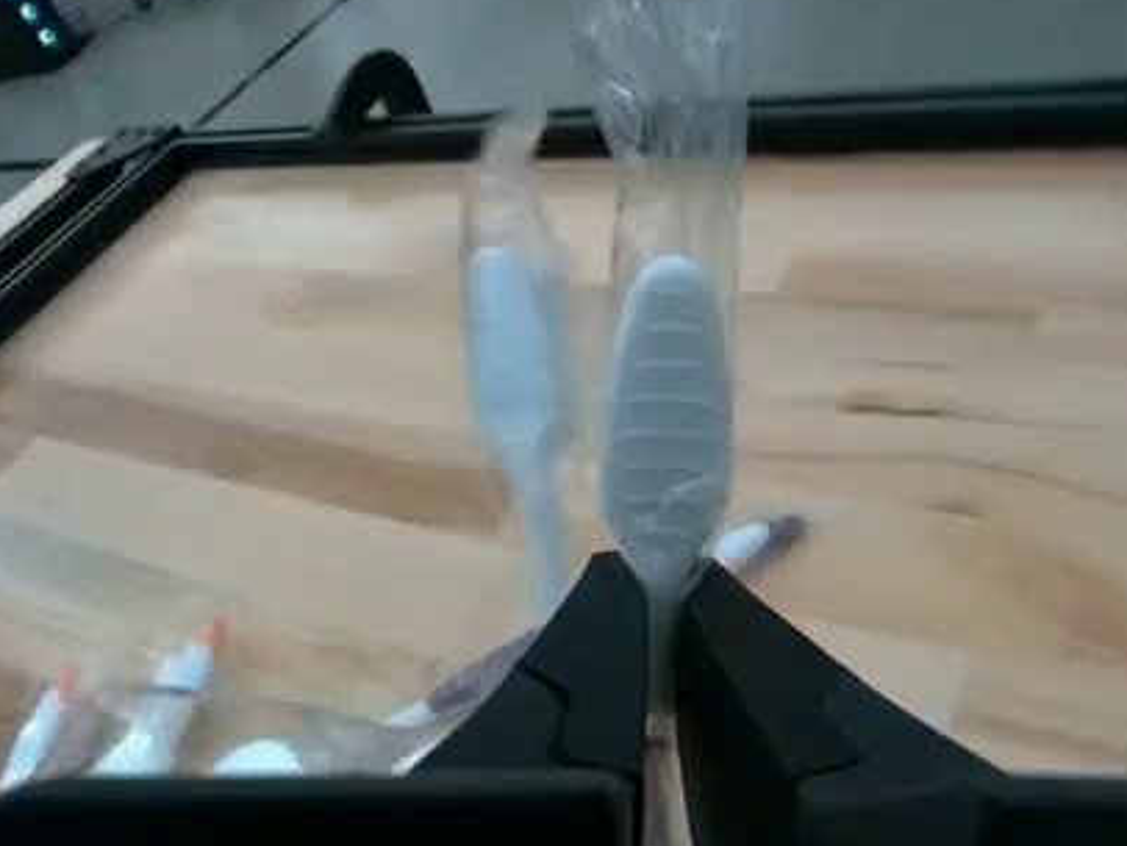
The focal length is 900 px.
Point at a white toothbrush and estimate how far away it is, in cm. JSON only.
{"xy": [670, 398], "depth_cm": 10.1}
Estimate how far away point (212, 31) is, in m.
3.976
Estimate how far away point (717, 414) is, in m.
0.102
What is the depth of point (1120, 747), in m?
0.205
